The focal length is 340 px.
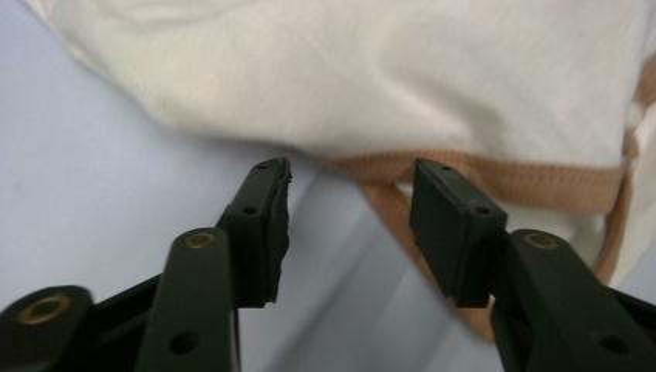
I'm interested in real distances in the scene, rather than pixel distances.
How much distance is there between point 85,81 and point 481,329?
0.168 metres

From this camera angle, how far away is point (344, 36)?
0.352ft

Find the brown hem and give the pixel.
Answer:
(533, 186)

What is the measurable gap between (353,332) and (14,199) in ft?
0.419

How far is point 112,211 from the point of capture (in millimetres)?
117

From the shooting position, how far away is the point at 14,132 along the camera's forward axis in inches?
4.97

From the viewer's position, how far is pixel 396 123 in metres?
0.109

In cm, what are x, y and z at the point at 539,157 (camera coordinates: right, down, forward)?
(7.0, -1.0, 11.0)

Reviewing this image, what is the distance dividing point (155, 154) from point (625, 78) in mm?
180

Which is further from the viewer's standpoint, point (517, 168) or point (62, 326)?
point (517, 168)

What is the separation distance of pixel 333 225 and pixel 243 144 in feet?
0.123

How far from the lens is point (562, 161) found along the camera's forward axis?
11.1cm

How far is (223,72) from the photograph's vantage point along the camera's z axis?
0.103 m

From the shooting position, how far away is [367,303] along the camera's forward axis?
0.106 metres

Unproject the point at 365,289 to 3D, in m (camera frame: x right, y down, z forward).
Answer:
(0.012, 0.033, 0.107)

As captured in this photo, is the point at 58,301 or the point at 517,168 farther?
the point at 517,168

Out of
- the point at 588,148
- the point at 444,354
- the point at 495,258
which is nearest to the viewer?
the point at 495,258

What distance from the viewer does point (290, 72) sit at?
0.104 meters
